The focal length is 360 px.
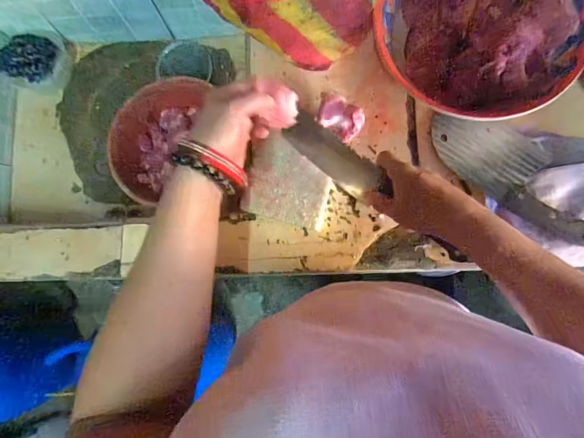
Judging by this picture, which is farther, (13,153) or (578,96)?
(13,153)

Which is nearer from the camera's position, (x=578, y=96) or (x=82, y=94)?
(x=578, y=96)

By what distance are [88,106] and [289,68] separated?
1.376ft

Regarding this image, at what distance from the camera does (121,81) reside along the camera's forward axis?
2.312 feet

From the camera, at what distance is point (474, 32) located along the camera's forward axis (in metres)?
0.41

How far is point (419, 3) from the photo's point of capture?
0.45 meters

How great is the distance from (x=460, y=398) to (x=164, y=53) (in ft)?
2.42

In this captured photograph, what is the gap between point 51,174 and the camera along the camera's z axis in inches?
26.70

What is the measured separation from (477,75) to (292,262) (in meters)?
0.32

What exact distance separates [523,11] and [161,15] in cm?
56.8

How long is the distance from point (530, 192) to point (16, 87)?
85.0 cm

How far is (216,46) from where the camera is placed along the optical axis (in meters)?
0.70

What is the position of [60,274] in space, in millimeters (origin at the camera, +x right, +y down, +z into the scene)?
(-309, 75, 513)

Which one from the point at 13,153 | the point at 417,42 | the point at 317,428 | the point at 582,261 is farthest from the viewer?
the point at 13,153

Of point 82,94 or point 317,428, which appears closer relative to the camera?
point 317,428

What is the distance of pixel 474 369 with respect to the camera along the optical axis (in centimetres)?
16.7

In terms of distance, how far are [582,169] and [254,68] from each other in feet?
1.48

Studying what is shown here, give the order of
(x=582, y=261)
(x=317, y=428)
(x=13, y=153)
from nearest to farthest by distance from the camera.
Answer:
(x=317, y=428), (x=582, y=261), (x=13, y=153)

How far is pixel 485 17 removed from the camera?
0.40 metres

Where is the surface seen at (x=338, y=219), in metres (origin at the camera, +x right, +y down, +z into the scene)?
(0.063, 0.000, 0.460)

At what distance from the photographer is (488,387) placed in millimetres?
157

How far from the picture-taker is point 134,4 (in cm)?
63.6

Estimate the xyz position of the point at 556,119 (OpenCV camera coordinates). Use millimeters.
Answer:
(391, -146, 488)
